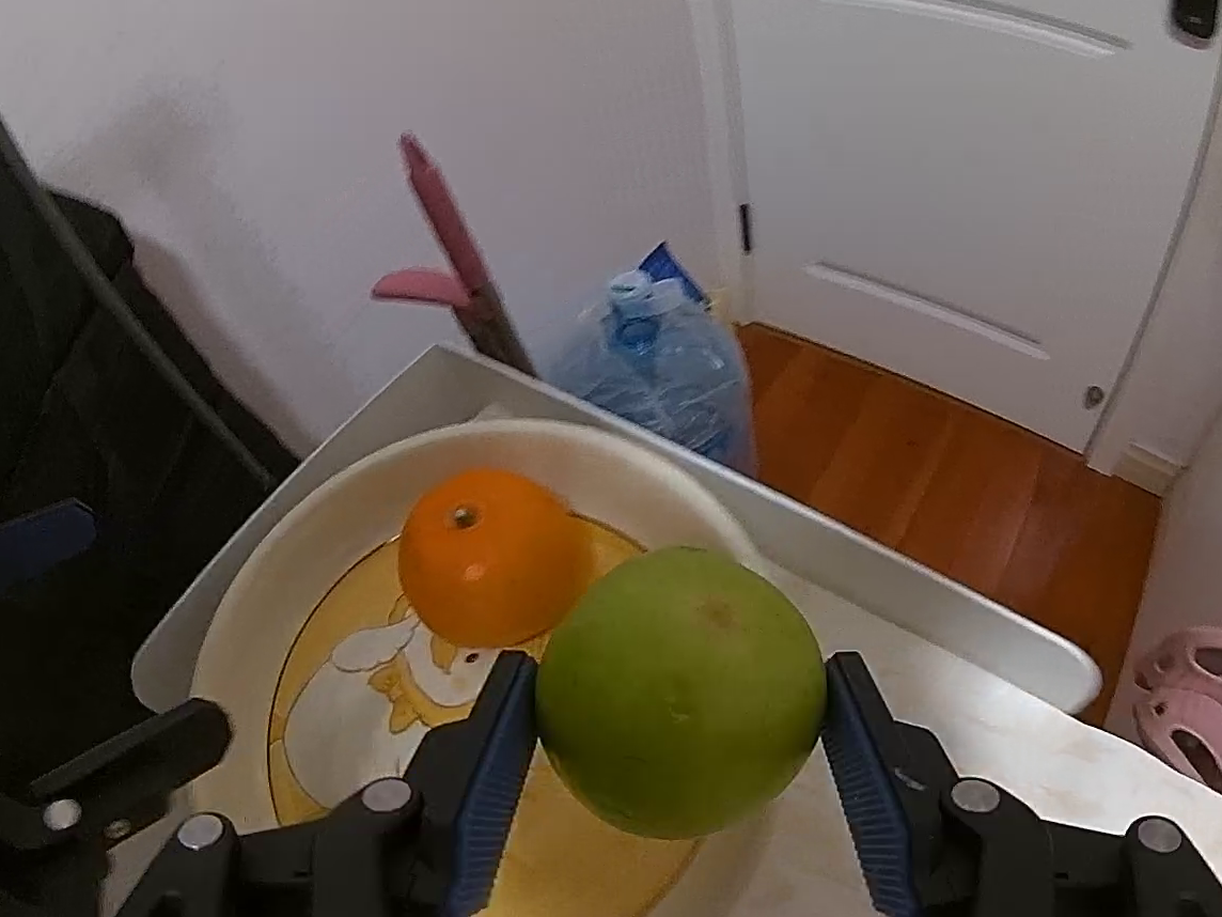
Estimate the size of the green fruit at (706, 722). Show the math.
Real size ≈ 4.6 cm
Edges: (582, 598), (777, 793)
Size in pixels = √((777 - 582)² + (793 - 598)²) = 276 px
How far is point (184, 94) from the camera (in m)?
0.384
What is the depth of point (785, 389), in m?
1.280
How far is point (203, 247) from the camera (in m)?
0.485
